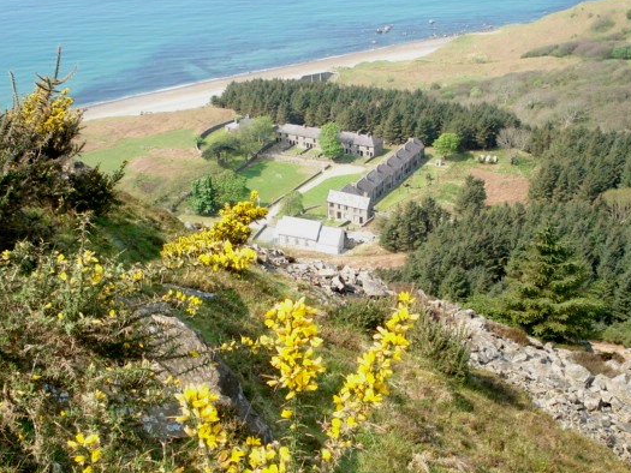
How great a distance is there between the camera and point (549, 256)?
1044 inches

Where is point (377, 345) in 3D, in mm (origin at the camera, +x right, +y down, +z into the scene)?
(597, 1038, 5101)

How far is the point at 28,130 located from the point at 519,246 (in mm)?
42433

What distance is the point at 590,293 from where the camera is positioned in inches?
1309

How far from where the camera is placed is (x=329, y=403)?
9.75m

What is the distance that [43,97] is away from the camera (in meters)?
13.0

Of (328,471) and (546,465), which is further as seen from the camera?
(546,465)

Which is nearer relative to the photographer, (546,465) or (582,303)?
(546,465)

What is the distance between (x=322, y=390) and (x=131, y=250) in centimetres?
710

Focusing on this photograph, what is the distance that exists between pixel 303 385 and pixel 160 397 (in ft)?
4.81

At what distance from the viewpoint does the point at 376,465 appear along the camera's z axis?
27.7 feet

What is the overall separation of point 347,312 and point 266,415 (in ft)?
22.5

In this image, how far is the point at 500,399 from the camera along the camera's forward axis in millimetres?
13856

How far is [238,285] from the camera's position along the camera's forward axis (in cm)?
1368

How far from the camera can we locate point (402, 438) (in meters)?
9.41

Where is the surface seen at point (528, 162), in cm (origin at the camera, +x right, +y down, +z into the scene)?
(3060, -1062, 7653)

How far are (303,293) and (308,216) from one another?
50601mm

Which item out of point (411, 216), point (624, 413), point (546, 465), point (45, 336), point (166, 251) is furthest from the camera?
point (411, 216)

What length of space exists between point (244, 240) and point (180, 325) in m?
7.12

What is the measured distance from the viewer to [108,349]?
6.02 m

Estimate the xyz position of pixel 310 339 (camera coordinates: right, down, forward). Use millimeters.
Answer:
(-45, 988, 5167)

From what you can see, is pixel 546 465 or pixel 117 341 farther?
pixel 546 465

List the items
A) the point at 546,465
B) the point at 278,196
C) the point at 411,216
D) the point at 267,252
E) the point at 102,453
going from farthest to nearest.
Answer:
1. the point at 278,196
2. the point at 411,216
3. the point at 267,252
4. the point at 546,465
5. the point at 102,453
